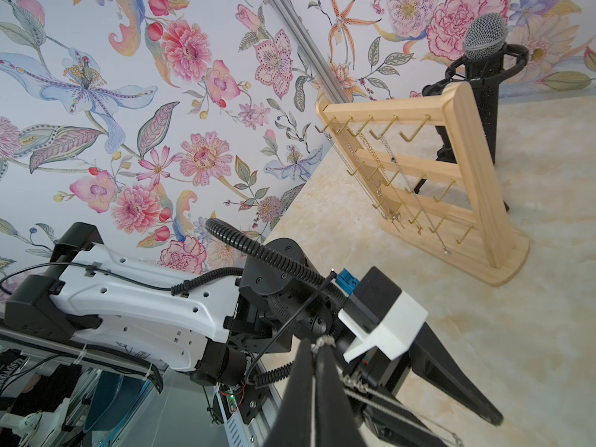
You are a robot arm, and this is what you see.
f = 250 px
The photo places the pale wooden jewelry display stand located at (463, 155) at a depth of 22.4 cm.
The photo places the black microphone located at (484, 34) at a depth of 30.1 cm.
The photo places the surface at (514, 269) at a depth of 32.6 cm.
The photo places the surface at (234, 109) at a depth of 74.4 cm.
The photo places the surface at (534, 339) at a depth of 28.9 cm.
